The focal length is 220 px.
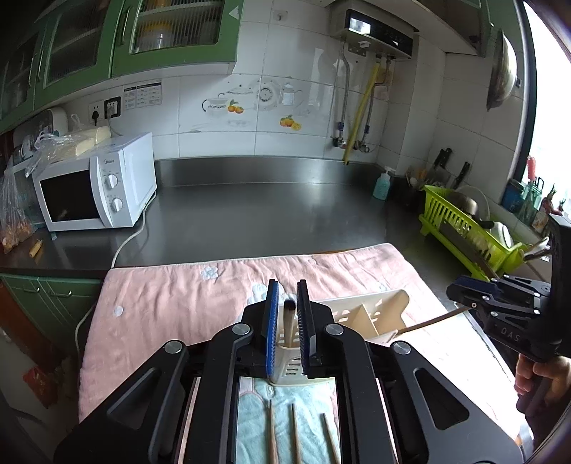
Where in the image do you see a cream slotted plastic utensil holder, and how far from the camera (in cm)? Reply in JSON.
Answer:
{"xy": [367, 314], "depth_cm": 27.3}

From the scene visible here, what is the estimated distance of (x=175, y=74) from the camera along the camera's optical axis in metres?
0.578

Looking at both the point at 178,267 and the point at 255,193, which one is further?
the point at 255,193

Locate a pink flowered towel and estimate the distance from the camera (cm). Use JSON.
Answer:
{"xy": [171, 296], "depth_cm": 38.9}

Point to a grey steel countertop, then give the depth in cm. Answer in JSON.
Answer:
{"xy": [285, 211], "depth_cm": 76.7}

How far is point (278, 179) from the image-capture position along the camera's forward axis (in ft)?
3.282

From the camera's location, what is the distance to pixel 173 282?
16.57 inches

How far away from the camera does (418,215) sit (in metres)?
0.902

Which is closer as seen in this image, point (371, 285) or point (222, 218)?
point (371, 285)

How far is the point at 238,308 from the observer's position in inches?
15.60

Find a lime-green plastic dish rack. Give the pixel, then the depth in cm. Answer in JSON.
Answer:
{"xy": [460, 224], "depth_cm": 57.9}

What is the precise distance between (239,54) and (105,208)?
0.743 meters

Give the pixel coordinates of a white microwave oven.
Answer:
(96,186)

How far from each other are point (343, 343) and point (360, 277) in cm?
47.3

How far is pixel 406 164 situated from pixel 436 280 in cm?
67.4

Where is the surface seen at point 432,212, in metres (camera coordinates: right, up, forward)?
(0.549, 0.069, 0.704)

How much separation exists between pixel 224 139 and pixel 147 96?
0.402 m

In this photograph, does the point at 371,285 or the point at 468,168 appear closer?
the point at 371,285

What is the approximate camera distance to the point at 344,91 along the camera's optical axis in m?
0.845

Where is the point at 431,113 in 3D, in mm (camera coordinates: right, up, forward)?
(740, 603, 833)

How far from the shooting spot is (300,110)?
2.836 ft

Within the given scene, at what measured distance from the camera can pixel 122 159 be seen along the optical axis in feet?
1.496
